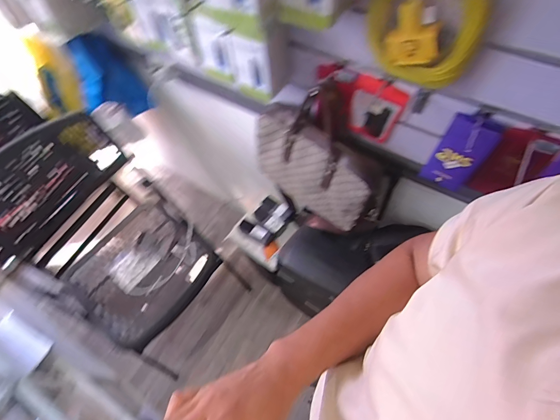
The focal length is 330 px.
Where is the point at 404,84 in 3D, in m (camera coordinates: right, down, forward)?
(0.231, -0.233, 0.614)

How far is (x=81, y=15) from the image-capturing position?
819mm

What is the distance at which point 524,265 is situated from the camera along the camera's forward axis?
214mm

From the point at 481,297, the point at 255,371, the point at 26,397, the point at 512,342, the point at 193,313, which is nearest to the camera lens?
the point at 512,342

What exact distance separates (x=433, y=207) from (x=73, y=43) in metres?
1.132

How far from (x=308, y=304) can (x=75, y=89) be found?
1.109 m

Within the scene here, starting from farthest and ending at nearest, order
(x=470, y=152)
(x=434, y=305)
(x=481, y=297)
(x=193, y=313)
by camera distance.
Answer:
(x=193, y=313), (x=470, y=152), (x=434, y=305), (x=481, y=297)

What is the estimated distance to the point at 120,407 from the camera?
104.6 cm

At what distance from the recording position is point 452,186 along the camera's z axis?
707mm

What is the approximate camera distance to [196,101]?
3.529 ft

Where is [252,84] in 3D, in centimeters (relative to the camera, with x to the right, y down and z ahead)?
(-5.9, -26.8, 70.7)

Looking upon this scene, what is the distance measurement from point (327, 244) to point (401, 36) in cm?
65.0

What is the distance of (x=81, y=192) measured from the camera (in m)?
1.326

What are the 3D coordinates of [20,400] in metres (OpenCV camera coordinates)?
(-0.657, 0.483, 0.837)

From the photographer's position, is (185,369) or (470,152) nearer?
(470,152)

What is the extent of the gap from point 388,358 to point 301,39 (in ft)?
1.991

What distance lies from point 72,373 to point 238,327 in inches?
24.76

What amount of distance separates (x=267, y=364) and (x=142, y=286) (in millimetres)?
866

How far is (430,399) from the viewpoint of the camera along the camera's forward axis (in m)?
0.218

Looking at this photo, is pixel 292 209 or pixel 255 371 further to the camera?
pixel 292 209

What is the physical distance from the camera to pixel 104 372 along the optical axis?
4.380ft

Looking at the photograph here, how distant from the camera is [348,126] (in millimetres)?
752
